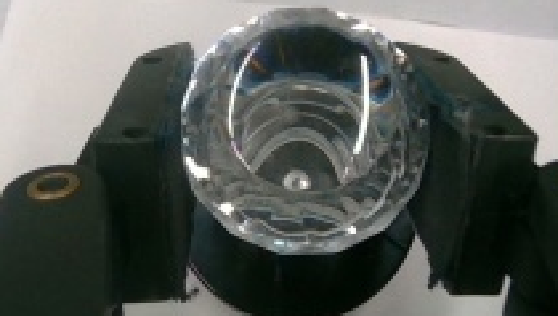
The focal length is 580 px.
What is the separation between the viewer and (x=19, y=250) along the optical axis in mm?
64

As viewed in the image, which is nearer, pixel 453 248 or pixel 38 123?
pixel 453 248

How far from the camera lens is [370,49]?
0.272 ft

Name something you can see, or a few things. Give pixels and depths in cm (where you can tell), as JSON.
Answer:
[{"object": "faceted crystal knob", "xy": [304, 139]}, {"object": "small white paper sheet", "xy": [49, 65], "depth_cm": 14.7}]

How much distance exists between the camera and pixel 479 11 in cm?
15.5

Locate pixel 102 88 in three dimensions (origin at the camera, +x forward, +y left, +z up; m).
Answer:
(0.145, 0.045, 0.018)

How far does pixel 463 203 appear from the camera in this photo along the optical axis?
0.265ft

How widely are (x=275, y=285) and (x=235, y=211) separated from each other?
31mm

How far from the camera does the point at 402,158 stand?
8.6cm

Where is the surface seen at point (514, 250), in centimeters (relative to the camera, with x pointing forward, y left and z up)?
(8.1, -3.3, -1.3)

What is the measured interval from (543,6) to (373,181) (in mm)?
102

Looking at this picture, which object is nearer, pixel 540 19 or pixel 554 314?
pixel 554 314

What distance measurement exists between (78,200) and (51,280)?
1.4cm

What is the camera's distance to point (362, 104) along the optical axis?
85 mm

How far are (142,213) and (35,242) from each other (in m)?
0.02

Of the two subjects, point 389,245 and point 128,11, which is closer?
point 389,245

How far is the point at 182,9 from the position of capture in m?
0.15

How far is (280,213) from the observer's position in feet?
0.27
